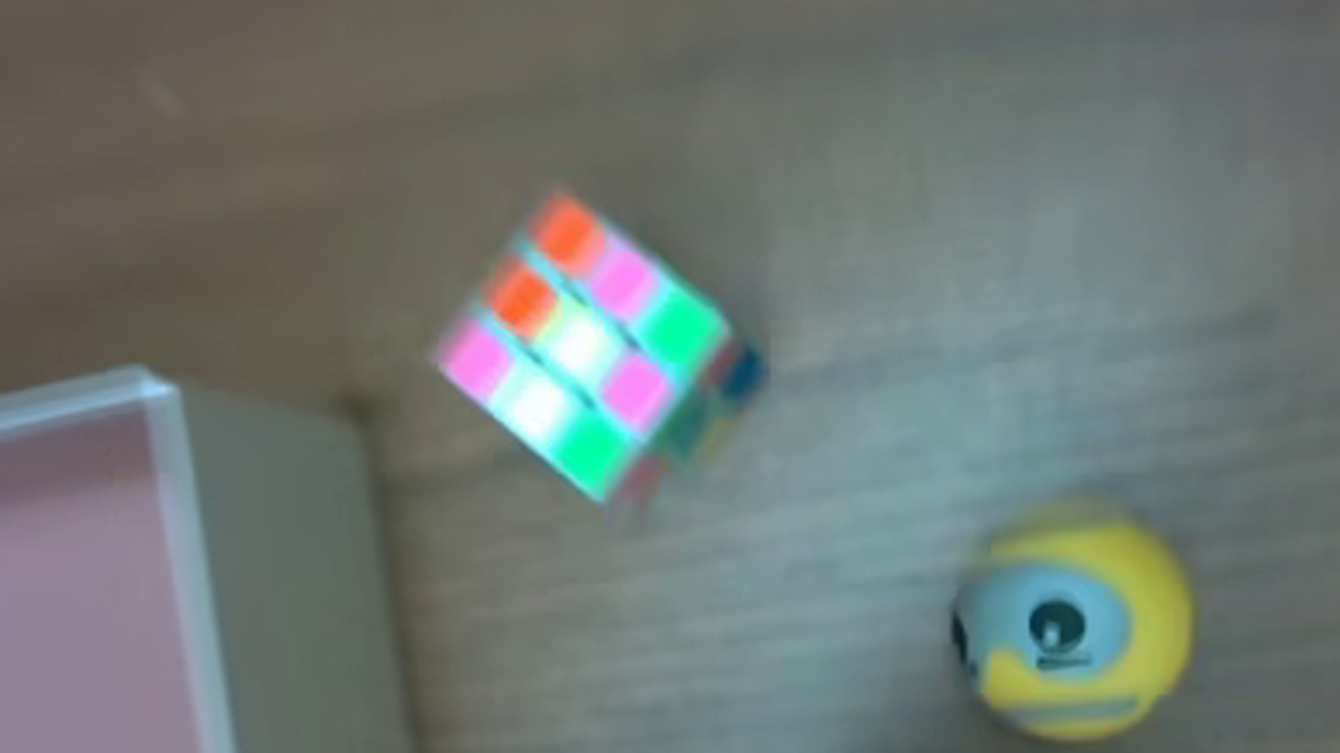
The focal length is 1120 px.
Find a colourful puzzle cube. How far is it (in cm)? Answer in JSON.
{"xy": [588, 350], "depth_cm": 28.0}
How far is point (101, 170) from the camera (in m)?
0.375
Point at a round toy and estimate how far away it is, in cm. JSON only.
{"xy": [1072, 606], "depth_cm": 25.6}
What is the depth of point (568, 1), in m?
0.344
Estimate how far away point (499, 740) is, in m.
0.342
